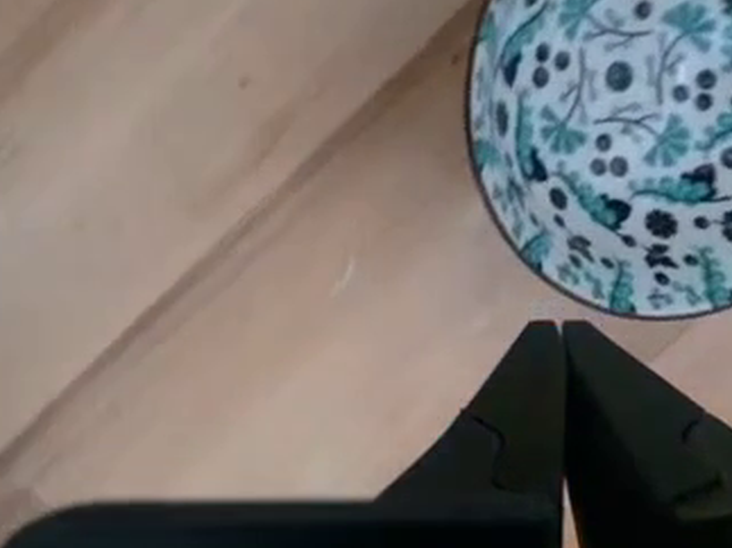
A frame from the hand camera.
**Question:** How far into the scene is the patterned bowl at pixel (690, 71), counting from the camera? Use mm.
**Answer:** 210 mm

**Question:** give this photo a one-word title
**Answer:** bowl

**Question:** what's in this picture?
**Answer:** a round white dish with a teal and dark floral pattern sits on a light wood-look surface, with a black gripper reaching in from the bottom.

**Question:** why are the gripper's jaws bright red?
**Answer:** they aren't red, the gripper's jaws are black.

